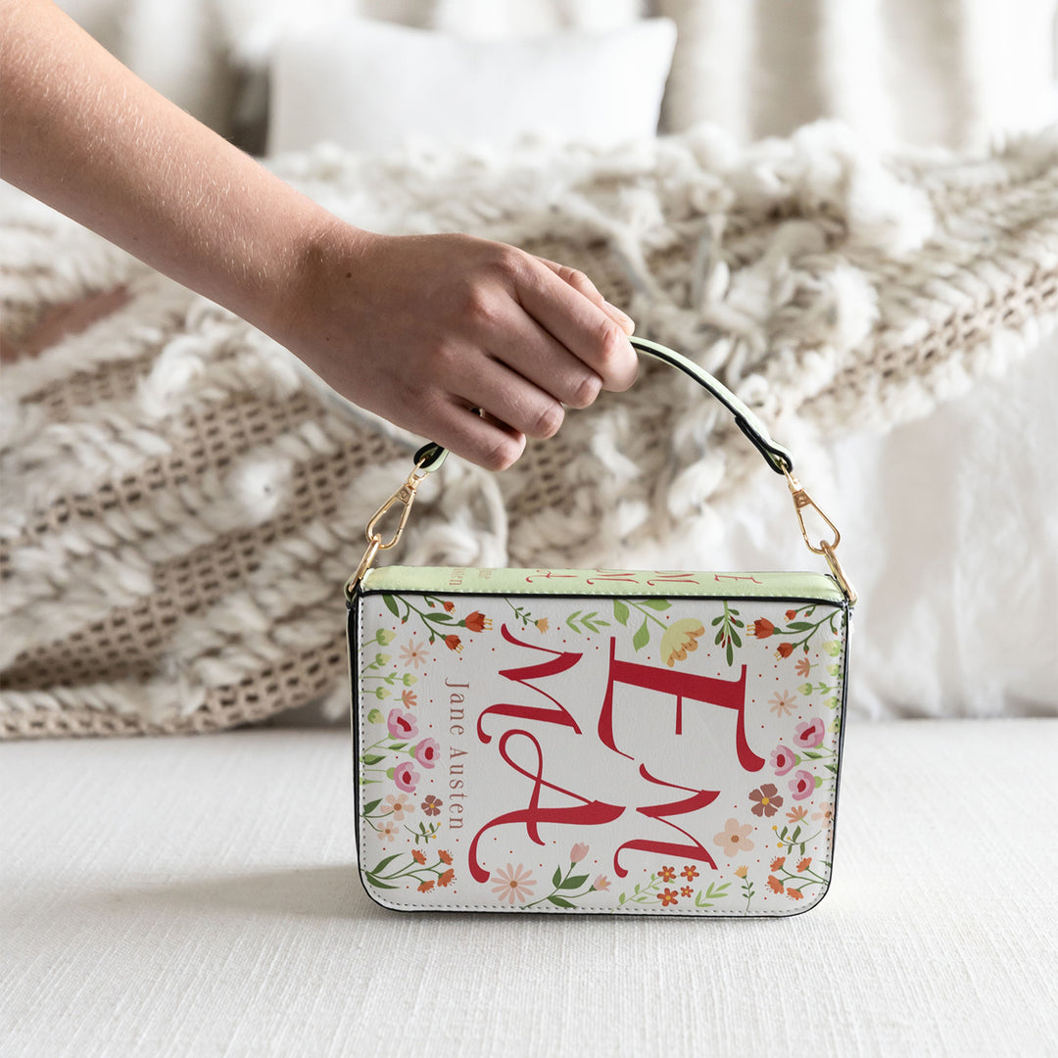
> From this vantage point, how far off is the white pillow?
166 cm
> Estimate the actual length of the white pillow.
42 cm
